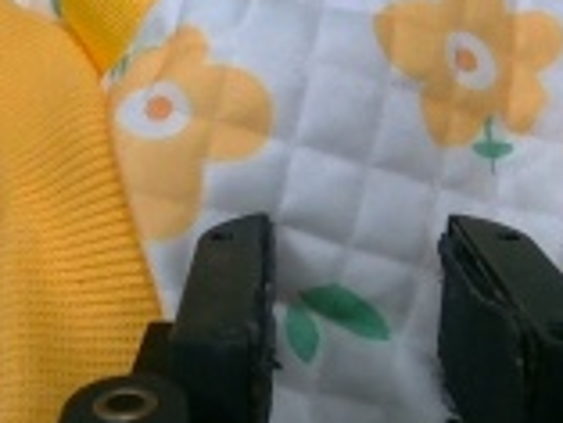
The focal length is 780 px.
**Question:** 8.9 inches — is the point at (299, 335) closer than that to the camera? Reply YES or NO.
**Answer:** YES

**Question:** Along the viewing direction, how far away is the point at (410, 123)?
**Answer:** 3.7 inches

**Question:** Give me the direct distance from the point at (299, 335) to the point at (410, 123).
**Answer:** 1.1 inches

